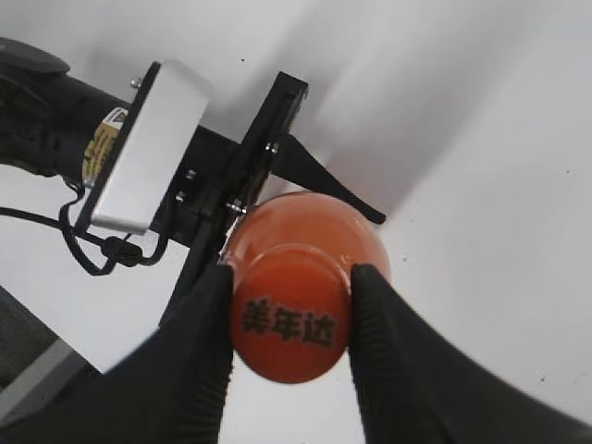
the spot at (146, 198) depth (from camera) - 7.0 in
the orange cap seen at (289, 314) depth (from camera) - 4.0 in
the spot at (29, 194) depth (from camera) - 14.5 in
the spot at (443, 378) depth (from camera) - 2.8 in
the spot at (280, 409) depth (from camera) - 13.8 in
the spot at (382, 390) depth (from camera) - 3.5 in
